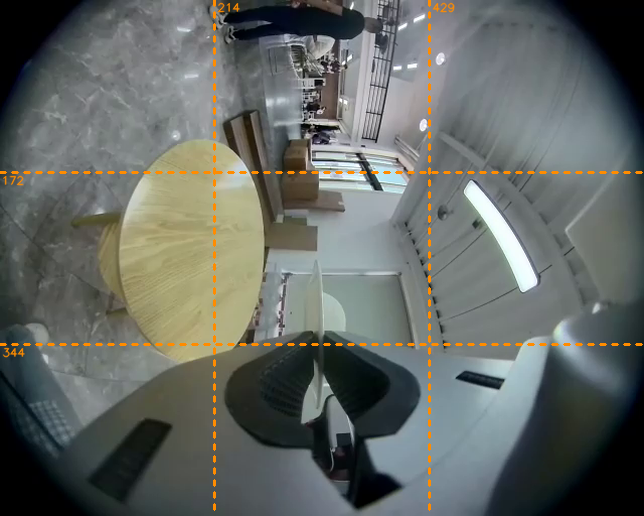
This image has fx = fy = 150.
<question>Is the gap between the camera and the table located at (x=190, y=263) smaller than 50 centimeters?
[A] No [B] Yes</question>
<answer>B</answer>
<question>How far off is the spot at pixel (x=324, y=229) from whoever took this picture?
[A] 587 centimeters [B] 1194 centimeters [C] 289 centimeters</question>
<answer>C</answer>
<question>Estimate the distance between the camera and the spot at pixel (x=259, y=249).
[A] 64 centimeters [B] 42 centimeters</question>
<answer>A</answer>
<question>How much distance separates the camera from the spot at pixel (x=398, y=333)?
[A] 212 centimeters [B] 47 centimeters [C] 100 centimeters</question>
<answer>A</answer>
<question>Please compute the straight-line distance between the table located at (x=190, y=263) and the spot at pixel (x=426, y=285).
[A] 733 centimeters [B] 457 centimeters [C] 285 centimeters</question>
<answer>C</answer>
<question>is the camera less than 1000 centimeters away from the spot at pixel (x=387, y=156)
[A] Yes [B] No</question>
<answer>A</answer>
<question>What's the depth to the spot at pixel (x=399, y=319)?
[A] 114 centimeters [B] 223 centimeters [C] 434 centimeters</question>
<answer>B</answer>
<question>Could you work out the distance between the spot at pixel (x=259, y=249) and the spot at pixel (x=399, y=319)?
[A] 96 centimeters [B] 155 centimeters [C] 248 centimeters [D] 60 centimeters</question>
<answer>C</answer>
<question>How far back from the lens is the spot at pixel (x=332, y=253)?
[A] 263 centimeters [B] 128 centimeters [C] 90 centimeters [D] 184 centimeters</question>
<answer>A</answer>
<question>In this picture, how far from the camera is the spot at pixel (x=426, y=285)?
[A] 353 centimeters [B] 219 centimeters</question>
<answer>B</answer>
